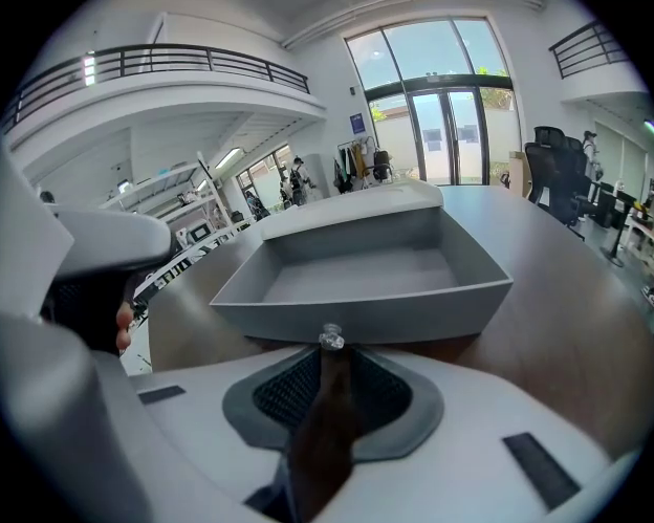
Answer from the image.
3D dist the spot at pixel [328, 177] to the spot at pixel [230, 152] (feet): 8.5
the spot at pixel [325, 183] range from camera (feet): 13.7
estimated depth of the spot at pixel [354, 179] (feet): 11.9
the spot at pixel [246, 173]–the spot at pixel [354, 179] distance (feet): 14.2
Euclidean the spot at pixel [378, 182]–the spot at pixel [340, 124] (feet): 5.8
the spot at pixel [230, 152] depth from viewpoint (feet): 9.6
